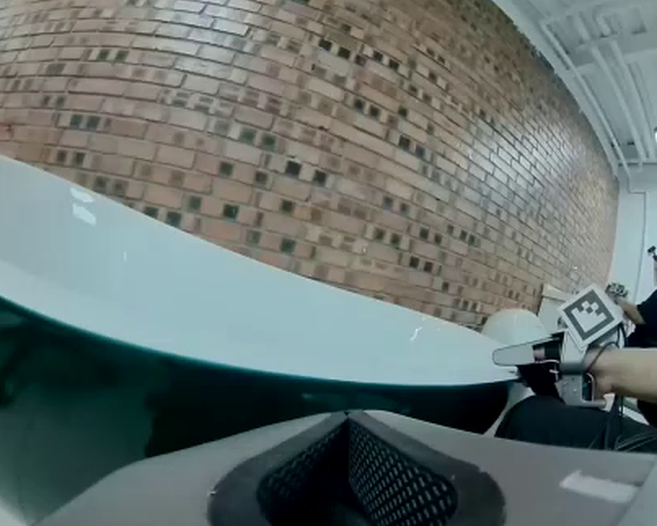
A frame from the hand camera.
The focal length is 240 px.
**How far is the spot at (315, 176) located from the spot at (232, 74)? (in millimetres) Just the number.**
418

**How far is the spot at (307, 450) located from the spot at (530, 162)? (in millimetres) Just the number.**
1670

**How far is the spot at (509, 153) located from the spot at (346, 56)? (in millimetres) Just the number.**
918

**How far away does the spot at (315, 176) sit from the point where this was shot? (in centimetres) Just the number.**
75.6

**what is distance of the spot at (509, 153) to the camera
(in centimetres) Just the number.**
103.7

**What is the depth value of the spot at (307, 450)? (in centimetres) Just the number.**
7.0

